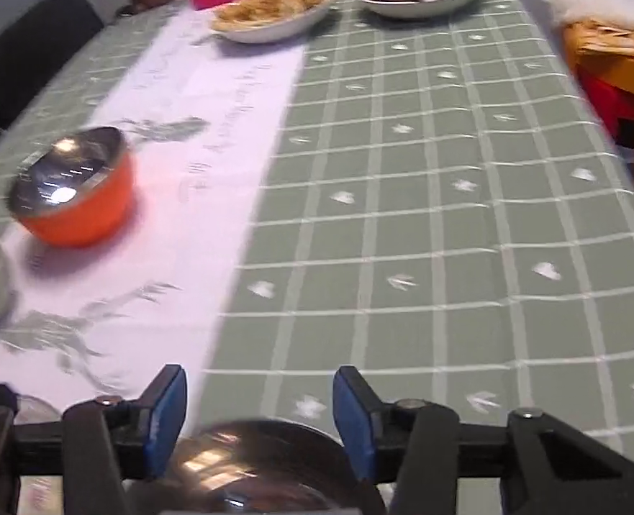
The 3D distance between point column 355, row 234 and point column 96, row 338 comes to 21.1 cm.
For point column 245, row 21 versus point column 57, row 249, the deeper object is point column 245, row 21.
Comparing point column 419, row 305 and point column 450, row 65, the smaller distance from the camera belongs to point column 419, row 305.
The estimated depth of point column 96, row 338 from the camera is 37.9 cm.
